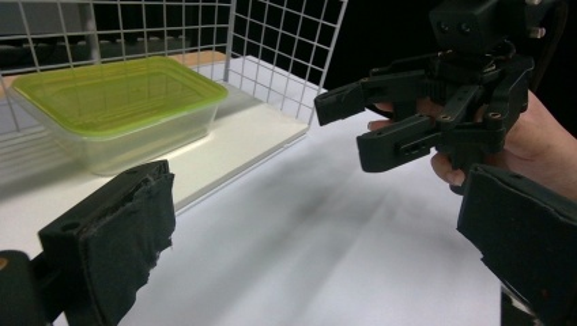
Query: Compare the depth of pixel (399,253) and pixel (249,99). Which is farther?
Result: pixel (249,99)
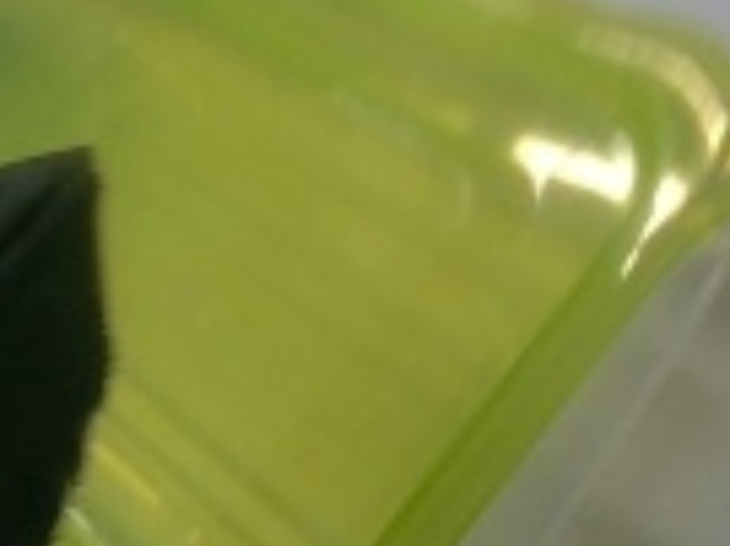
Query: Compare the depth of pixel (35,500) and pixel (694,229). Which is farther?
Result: pixel (694,229)
